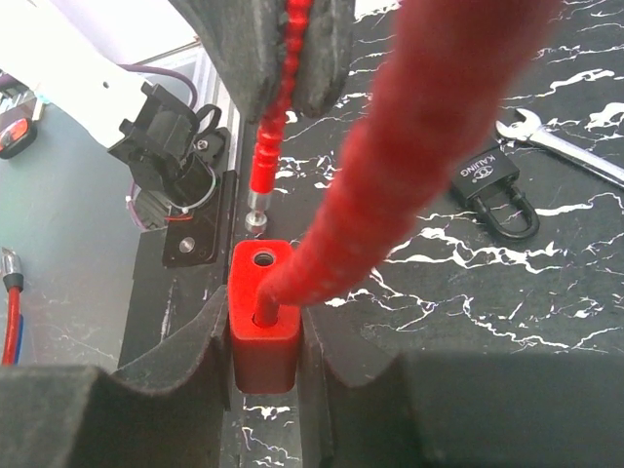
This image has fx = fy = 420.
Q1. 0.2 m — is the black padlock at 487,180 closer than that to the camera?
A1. No

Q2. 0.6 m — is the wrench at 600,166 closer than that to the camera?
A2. Yes

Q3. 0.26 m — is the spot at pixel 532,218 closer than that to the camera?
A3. No

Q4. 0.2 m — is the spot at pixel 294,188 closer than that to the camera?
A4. No

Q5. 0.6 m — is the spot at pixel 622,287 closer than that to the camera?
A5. Yes

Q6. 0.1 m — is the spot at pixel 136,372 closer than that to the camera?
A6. Yes

